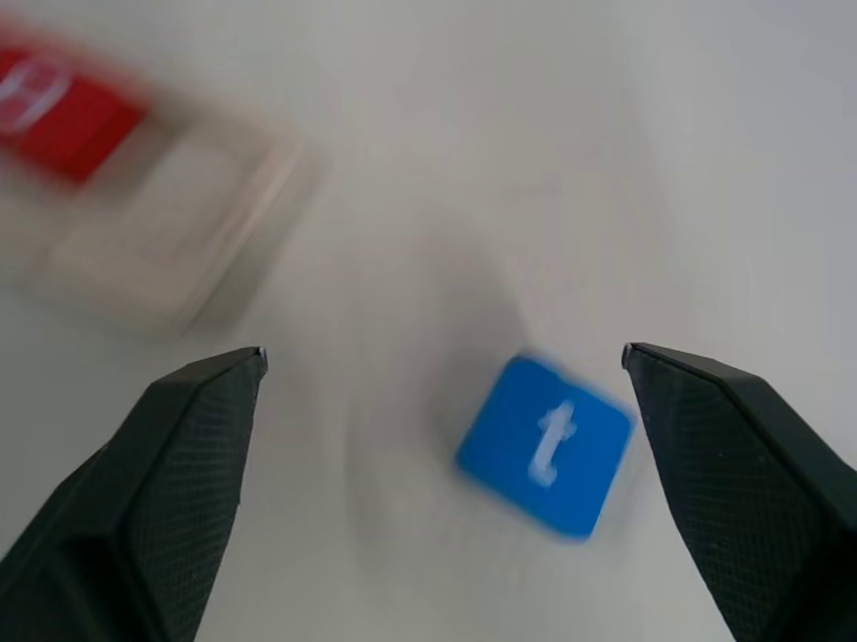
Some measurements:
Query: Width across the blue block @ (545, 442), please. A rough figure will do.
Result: ~3 cm
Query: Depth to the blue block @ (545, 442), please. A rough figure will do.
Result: ~12 cm
